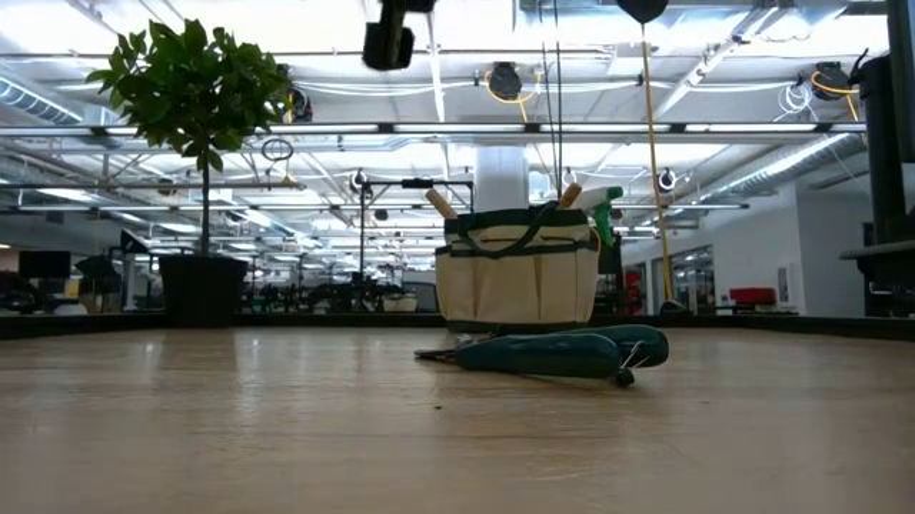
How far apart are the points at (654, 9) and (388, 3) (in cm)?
20.0
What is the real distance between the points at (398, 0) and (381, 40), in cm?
3.2
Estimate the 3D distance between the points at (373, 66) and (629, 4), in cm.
19.3
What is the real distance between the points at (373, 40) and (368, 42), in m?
0.005
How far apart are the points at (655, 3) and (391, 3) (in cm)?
19.0
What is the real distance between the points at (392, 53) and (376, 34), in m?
0.031
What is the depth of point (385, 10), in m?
0.376
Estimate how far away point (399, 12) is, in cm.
37.3
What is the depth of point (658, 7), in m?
0.317
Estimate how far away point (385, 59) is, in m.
0.368
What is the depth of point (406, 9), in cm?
35.1
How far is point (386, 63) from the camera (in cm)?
37.2
